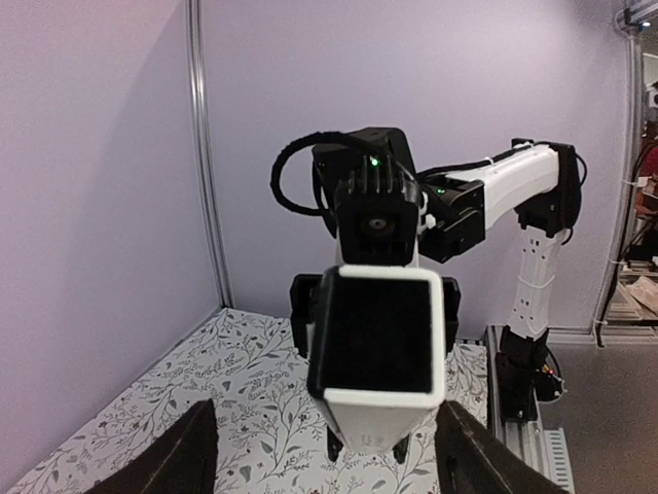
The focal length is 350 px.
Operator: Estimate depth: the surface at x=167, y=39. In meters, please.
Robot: 0.697 m.
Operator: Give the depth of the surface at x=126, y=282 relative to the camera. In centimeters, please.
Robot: 66.9 cm.
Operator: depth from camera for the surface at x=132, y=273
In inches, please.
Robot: 26.9 in.
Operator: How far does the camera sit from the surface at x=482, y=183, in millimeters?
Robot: 300 mm.
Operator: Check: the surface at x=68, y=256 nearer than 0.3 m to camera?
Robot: No.
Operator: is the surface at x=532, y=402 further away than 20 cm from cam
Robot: Yes.
